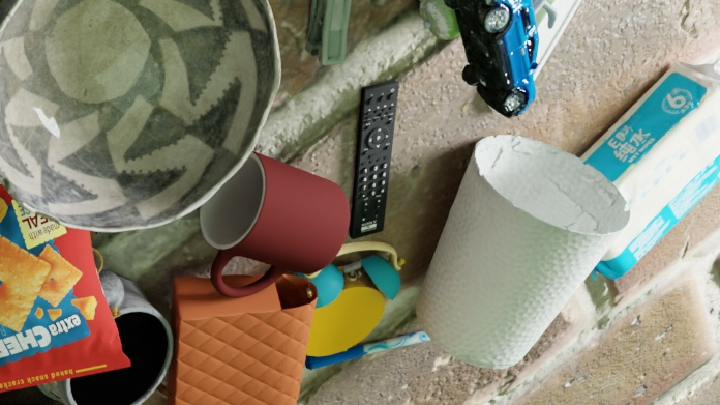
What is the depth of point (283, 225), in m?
0.652
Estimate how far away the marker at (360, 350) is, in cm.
87.9
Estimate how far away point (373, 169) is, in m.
0.740
